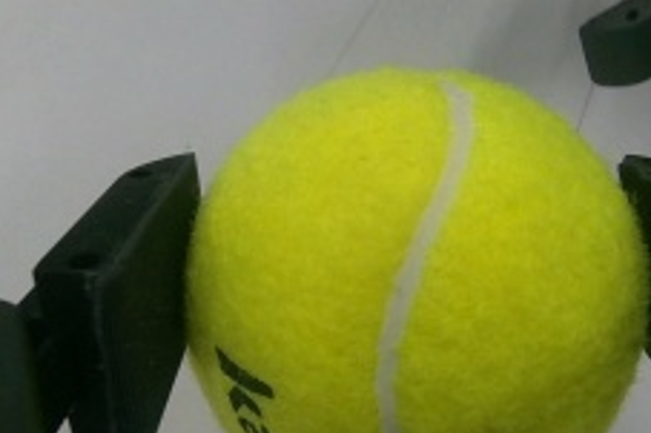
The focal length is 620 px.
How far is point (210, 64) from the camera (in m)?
0.235
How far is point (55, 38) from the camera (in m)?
0.236
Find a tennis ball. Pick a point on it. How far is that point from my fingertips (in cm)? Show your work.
Where the fingertips would meet: at (394, 225), depth ≈ 10.8 cm
Tennis ball: at (414, 316), depth ≈ 7.2 cm
Forward = object depth - fingertip depth = 7.2 - 10.8 = -3.6 cm
Right of the fingertips ≈ 0.1 cm
Down from the fingertips ≈ 1.2 cm
Straight-line distance = √(forward² + right² + down²) = √((-3.6)² + 0.1² + 1.2²) = 3.8 cm
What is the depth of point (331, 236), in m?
0.074
